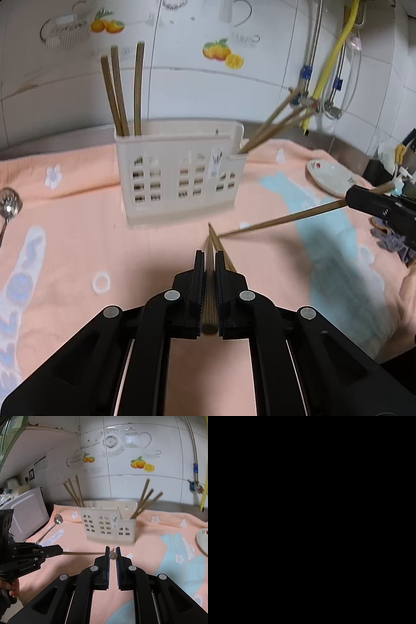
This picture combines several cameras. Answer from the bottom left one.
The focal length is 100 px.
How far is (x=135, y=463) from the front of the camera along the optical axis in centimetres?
34.3

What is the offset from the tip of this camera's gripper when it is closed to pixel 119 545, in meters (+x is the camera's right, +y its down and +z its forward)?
(0.045, 0.047, 0.213)

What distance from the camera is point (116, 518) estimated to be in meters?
0.289

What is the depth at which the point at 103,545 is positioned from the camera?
35.3cm

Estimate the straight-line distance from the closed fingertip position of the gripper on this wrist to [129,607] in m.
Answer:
0.162

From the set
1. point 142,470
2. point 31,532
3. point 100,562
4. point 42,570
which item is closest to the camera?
point 100,562

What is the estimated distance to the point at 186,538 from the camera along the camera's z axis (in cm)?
29.5

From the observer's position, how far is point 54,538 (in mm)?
430

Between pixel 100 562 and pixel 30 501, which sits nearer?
pixel 100 562

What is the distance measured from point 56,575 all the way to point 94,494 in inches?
15.58

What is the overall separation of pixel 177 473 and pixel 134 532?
0.309 m

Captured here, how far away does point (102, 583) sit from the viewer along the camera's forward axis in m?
0.064

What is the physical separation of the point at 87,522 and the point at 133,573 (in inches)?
11.26

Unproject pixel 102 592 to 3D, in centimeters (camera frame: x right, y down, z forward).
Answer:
(-0.7, 17.9, 19.8)

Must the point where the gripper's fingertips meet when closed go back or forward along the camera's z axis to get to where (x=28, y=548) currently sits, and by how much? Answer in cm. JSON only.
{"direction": "forward", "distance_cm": 3.4}

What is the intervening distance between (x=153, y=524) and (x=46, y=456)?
29.04 inches

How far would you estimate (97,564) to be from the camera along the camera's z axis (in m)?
0.086

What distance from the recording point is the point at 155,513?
383 millimetres

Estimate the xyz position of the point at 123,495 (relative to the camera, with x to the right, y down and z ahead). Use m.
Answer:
(0.089, -0.113, 0.434)

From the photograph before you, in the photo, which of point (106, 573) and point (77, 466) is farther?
point (77, 466)

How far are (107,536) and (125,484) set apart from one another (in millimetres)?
238

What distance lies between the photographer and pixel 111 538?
1.104 ft

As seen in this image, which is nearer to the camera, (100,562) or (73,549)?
(100,562)

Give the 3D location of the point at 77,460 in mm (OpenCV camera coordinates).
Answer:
(-140, -299, 421)

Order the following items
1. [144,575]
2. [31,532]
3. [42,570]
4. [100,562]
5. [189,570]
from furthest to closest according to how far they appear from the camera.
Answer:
[31,532] → [42,570] → [189,570] → [100,562] → [144,575]

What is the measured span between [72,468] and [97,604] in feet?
1.871

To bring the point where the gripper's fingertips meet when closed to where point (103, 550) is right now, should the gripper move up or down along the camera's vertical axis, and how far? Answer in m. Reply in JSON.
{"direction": "down", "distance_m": 0.062}
